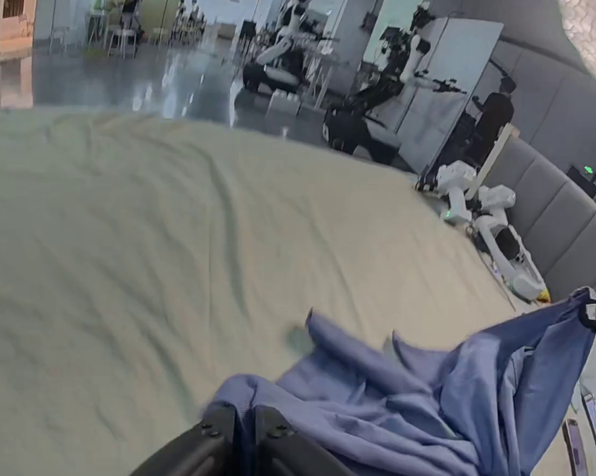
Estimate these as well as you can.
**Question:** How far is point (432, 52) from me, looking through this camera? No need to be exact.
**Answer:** approx. 2.86 m

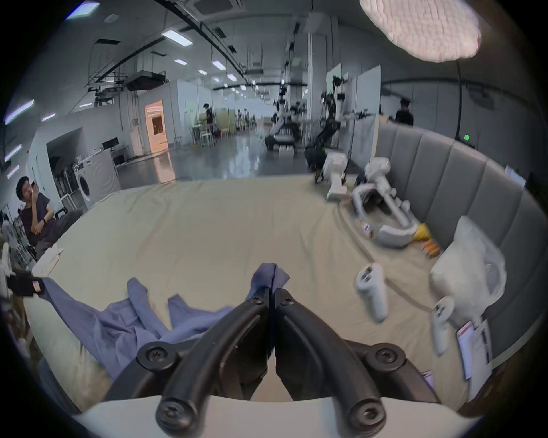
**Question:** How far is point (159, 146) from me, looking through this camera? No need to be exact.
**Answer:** approx. 5.44 m

